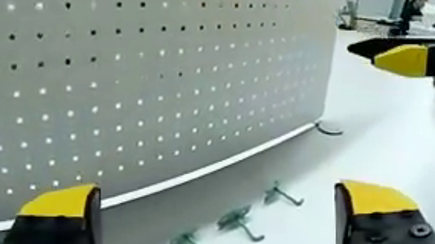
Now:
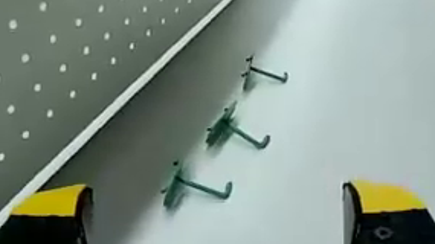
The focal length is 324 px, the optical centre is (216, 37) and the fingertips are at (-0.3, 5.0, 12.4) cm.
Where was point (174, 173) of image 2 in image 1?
[184, 233]
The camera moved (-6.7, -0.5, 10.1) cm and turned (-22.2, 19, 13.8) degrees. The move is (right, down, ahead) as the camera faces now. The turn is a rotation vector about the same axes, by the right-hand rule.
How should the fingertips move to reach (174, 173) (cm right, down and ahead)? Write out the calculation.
Match in image 1: (184, 233)
Lens distortion: too large to triangulate
Depth by eye ≈ 21.9 cm
Right of the camera ≈ -3.0 cm
Down from the camera ≈ 9.9 cm
Offset = (right, down, depth) − fingertips = (-3.0, 9.9, 21.9) − (-0.3, 5.0, 12.4) = (-2.7, 4.9, 9.5) cm
Between the fingers? no
